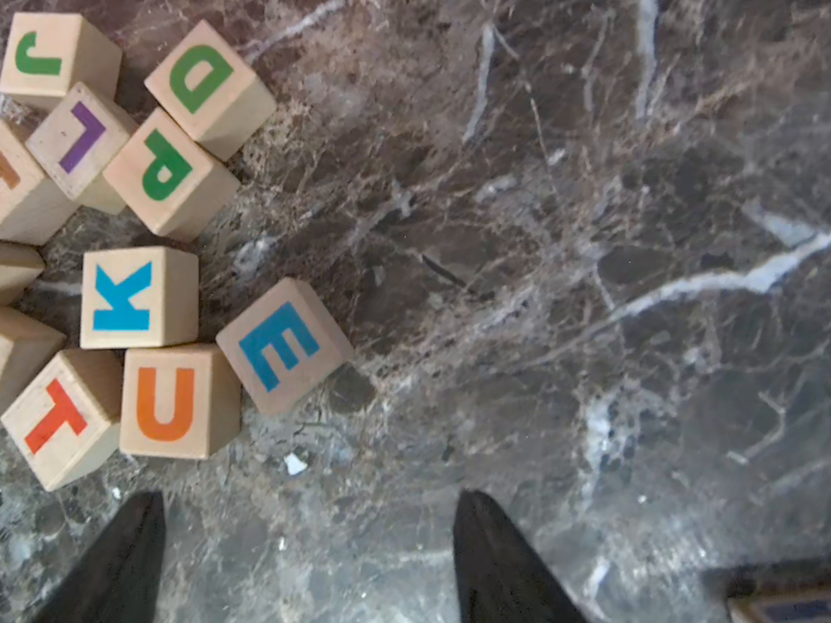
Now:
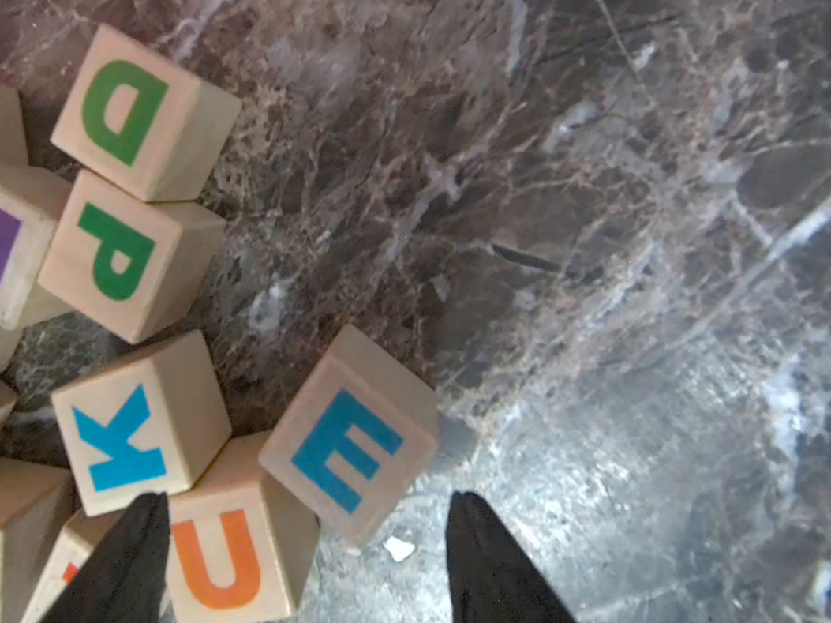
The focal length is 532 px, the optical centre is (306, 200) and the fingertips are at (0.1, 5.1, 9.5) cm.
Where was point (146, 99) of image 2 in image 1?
[217, 74]
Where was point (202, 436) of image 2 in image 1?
[179, 321]
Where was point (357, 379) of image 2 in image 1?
[300, 299]
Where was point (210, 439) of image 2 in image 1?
[183, 328]
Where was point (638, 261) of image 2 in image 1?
[520, 296]
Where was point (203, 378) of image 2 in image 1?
[191, 286]
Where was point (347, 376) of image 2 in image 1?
[294, 294]
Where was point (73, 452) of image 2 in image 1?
[87, 297]
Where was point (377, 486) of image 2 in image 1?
[292, 375]
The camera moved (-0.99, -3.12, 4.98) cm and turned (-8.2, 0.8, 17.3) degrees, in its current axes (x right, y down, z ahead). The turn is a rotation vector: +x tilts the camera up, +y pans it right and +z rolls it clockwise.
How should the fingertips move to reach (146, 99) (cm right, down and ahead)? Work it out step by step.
Same point in image 1: (217, 74)
Lens distortion: small, but non-square pixels can throw off triangulation
Depth by eye: about 12.2 cm
Right of the camera = (x - centre x) * depth / focal length = (146 - 306) * 12.2 / 532 = -3.7 cm
Down from the camera = (y - centre y) * depth / focal length = (99 - 200) * 12.2 / 532 = -2.3 cm
Offset = (right, down, depth) - fingertips = (-3.7, -2.3, 12.2) - (0.1, 5.1, 9.5) = (-3.8, -7.4, 2.7) cm
Between the fingers? no
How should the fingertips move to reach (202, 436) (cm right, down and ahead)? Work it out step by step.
Same point in image 1: (179, 321)
Lens distortion: small
Without the rotation = (179, 321) rotated by (8.2, -0.8, -17.3) degrees = (204, 277)
Shift in y = 277 - 436 = -159 px
Pixels from centre = 277 - 200 = 77 px
Depth = (focal length * move down - pixels from centre * move ahead) / shift = (532 * (-3.12) - 77 * 4.98) / (-159) = (-1659.84 - 383.46) / (-159) = -2043.3 / (-159) = 12.9 cm
Right of the camera: about -2.5 cm
Down from the camera: about 5.3 cm
Offset = (right, down, depth) - fingertips = (-2.5, 5.3, 12.9) - (0.1, 5.1, 9.5) = (-2.6, 0.2, 3.4) cm
Between the fingers? no
